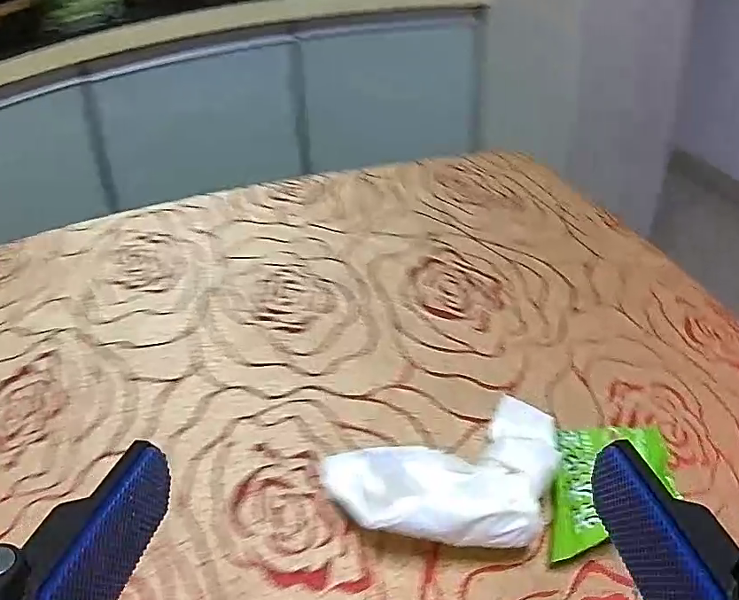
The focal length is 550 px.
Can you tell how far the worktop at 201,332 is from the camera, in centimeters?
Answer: about 29.6 cm
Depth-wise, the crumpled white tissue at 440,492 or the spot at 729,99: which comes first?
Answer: the crumpled white tissue at 440,492
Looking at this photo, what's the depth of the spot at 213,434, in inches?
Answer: about 9.4 in
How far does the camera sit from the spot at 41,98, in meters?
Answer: about 0.717 m
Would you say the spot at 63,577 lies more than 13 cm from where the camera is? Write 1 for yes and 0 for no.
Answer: 0
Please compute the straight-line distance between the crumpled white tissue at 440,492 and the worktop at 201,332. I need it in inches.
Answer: about 6.9 in
